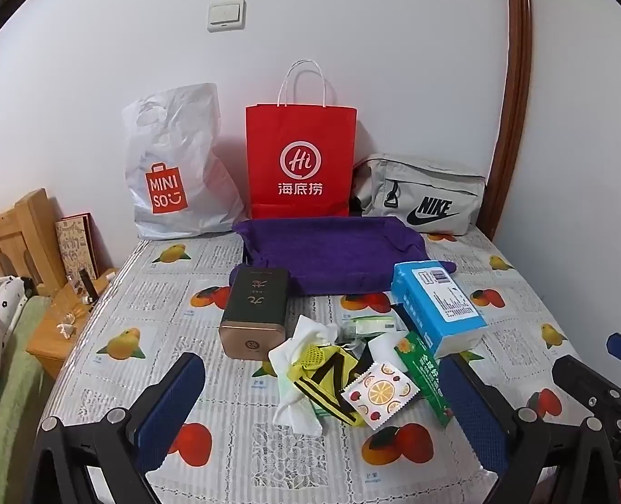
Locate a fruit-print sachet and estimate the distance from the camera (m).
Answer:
(380, 394), 0.253 m

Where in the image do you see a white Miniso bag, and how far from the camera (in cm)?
(177,164), 46.7 cm

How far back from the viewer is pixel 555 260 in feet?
1.724

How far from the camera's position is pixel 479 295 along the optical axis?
1.503 feet

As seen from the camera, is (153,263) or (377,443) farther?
(153,263)

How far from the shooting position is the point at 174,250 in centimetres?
53.9

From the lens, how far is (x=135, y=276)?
0.468m

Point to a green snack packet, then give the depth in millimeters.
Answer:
(425, 380), 272 millimeters

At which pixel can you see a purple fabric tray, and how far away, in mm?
[327,251], 557 mm

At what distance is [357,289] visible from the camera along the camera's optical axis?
446 millimetres

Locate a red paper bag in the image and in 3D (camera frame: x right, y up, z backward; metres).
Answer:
[300,160], at (-0.022, 0.194, -0.568)

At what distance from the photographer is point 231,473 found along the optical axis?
209mm

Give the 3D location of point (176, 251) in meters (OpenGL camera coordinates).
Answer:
(-0.279, 0.005, -0.536)

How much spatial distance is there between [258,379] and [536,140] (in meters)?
0.880

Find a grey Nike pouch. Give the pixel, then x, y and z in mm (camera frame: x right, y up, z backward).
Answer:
[423, 194], at (260, 138, -605)

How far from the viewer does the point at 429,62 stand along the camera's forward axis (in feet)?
1.845

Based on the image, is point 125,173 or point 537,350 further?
point 125,173

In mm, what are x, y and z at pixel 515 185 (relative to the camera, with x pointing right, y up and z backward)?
(616, 219, -666)

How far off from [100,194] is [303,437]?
0.832 metres

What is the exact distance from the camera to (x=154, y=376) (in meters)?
0.296

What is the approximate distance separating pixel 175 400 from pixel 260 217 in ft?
1.910

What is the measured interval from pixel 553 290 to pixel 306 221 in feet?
2.198

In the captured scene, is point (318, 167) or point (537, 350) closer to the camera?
point (537, 350)
